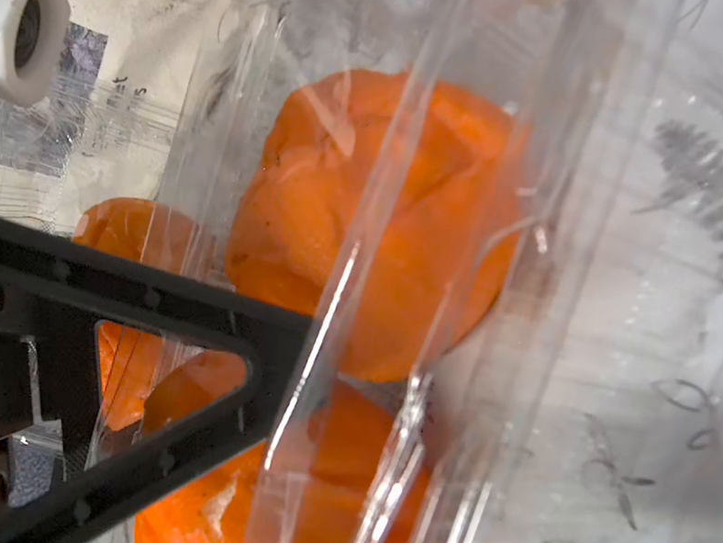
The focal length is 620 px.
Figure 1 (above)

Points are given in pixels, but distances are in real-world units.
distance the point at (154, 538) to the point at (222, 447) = 4 centimeters
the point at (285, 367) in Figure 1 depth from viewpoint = 13 centimeters
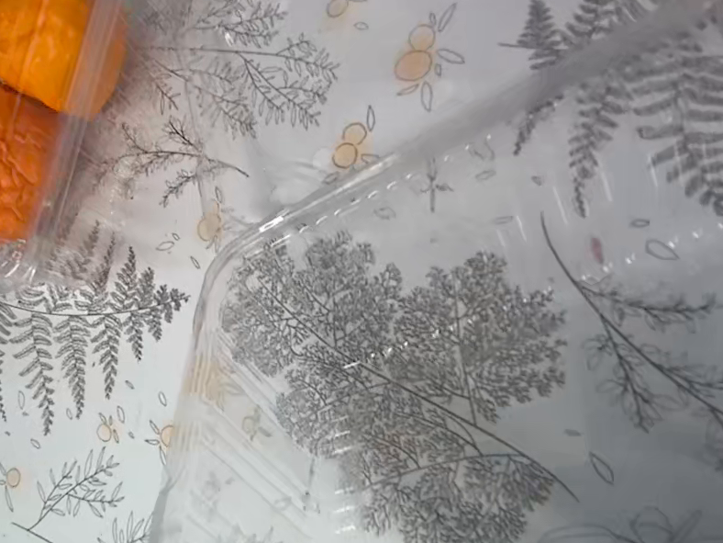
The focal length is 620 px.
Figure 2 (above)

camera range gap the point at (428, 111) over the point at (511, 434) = 3 centimeters
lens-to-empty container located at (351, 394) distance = 21 centimeters
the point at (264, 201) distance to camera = 24 centimeters
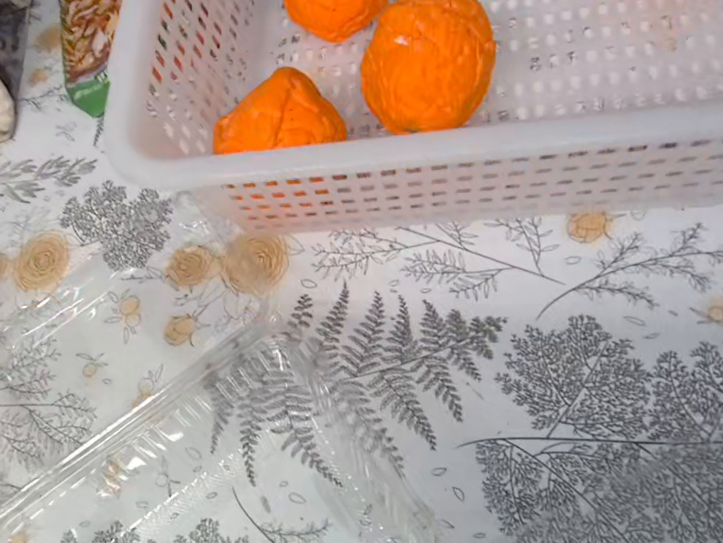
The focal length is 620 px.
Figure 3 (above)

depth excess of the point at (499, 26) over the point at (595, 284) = 8 centimeters
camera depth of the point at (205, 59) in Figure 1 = 37 centimeters
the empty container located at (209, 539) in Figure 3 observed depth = 28 centimeters
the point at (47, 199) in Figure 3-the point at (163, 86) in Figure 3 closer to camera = the point at (163, 86) in Figure 3
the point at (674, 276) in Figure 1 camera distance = 13 centimeters
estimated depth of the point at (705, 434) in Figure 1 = 12 centimeters
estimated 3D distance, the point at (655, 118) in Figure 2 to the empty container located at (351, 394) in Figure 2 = 12 centimeters
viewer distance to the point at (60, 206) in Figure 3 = 39 centimeters
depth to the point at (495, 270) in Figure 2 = 21 centimeters
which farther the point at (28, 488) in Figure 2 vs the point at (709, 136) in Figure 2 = the point at (28, 488) in Figure 2
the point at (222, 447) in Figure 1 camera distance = 12 centimeters
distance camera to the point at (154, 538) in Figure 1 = 14 centimeters
